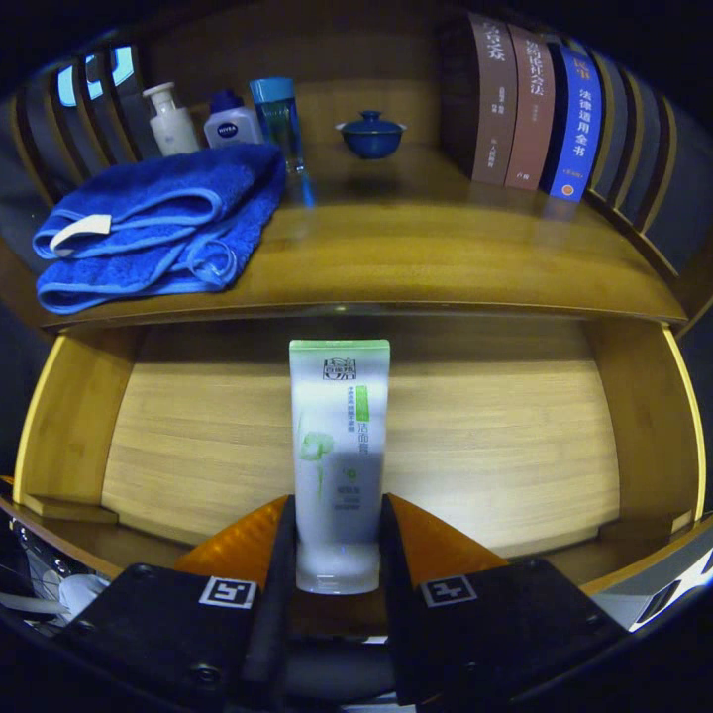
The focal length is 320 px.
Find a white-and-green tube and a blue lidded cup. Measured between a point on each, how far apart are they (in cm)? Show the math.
White-and-green tube: pixel (338, 447), depth ~ 11.6 cm
Blue lidded cup: pixel (371, 135), depth ~ 23.6 cm
Gap in the image plane ~ 29.9 cm
Depth gap = 23.6 - 11.6 = 12.0 cm
Total distance = sqrt(gap in the image plane**2 + depth gap**2) = sqrt(29.9**2 + 12.0**2) = 32.2 cm
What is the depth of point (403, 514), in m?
0.115
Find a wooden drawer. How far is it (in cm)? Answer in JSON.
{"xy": [75, 416], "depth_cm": 21.3}
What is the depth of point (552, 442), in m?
0.234
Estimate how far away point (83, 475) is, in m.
0.212
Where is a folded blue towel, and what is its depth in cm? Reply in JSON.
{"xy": [155, 233], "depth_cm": 15.8}
